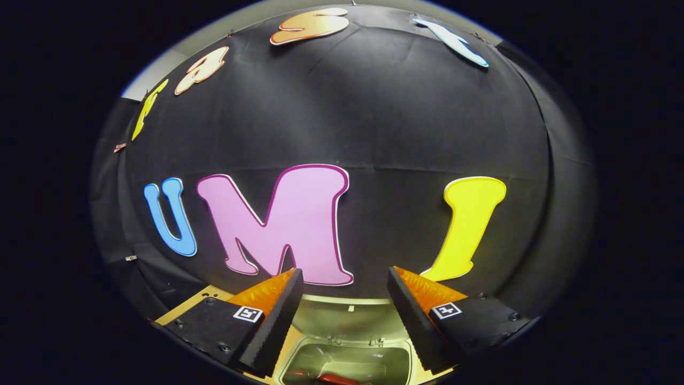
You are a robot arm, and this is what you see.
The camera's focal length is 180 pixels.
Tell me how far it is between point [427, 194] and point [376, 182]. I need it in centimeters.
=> 9 cm
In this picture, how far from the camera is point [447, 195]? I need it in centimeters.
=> 26 cm
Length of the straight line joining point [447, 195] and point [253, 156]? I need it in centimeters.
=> 35 cm
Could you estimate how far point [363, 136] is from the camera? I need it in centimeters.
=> 25 cm
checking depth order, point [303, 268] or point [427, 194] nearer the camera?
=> point [427, 194]
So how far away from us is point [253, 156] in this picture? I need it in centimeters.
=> 27 cm
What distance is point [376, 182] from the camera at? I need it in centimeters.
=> 27 cm
